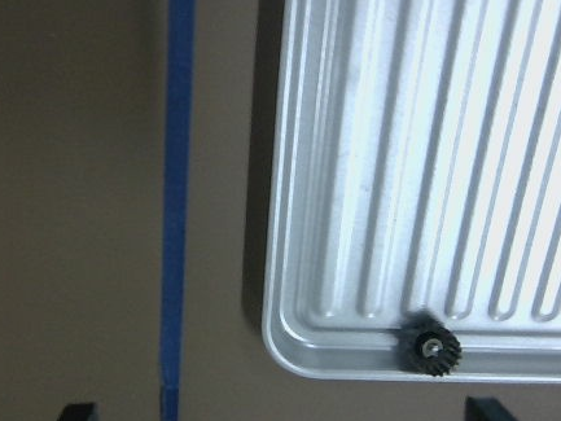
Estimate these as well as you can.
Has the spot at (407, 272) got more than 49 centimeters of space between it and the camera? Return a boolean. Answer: False
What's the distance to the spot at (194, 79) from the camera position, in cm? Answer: That's 23.0 centimeters.
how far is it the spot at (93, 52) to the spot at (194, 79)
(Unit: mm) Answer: Best guess: 39 millimeters.
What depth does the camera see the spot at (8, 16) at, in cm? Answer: Close to 21.4 centimeters.
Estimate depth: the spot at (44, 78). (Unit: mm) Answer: Approximately 225 millimeters.
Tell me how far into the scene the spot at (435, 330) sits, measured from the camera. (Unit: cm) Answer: That's 27.7 centimeters.
